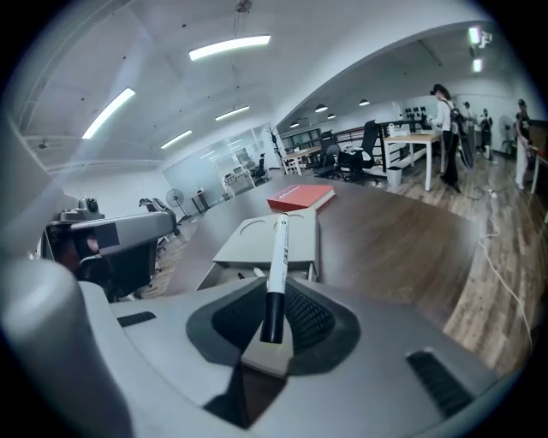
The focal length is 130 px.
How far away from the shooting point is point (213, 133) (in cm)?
423.4

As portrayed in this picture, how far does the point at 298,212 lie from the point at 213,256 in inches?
12.09

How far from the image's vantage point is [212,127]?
4124 millimetres

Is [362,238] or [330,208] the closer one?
[362,238]

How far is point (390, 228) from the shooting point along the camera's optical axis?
9.22 inches

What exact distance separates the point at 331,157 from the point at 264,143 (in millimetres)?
3677

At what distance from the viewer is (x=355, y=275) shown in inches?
7.44

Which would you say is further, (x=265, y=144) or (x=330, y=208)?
(x=265, y=144)

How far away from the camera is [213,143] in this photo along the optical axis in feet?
14.510

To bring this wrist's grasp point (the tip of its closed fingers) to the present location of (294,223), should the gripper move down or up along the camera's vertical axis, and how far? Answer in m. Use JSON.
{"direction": "up", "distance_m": 0.035}

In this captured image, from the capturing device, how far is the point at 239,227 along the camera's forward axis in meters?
0.392

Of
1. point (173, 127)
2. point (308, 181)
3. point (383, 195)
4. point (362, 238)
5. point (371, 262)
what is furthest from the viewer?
point (173, 127)

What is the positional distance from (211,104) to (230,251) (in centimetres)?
530.6

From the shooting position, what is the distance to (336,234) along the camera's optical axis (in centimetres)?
29.2

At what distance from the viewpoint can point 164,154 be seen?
155.04 inches

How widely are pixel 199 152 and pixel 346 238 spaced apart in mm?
5810

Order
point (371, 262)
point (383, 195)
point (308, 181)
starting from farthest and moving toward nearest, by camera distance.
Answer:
1. point (308, 181)
2. point (383, 195)
3. point (371, 262)

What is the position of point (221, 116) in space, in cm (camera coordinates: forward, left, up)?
(340.1, 176.8, 324.2)

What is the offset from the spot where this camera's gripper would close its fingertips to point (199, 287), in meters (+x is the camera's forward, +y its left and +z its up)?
(0.122, 0.155, -0.098)

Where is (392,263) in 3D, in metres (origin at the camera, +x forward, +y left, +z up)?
(0.172, -0.204, -0.083)

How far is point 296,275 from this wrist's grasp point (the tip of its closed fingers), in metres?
0.139

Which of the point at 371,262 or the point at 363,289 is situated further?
the point at 371,262

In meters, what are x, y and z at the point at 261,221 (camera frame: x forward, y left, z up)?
(0.375, 0.042, -0.016)

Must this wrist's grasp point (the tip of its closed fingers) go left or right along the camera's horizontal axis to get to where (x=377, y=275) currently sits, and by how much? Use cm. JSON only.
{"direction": "right", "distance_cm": 17.6}

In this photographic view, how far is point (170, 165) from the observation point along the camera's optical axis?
13.739 ft

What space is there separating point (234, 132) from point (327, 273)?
18.841 feet

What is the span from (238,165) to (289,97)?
10.328 ft
